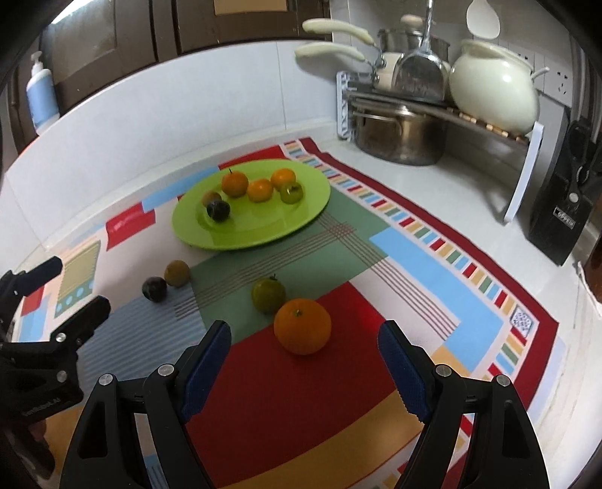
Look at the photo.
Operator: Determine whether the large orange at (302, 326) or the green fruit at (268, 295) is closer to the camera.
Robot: the large orange
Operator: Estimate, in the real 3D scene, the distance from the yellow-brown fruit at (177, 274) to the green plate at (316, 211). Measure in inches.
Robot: 6.5 in
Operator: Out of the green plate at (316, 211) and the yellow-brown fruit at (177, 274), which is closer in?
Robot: the yellow-brown fruit
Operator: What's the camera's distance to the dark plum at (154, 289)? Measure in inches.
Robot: 7.6 in
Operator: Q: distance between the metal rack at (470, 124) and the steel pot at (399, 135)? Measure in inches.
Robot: 5.7 in
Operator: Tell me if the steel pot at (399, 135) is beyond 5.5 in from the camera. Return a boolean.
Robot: true
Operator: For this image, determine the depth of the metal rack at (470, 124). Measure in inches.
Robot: 8.7 in
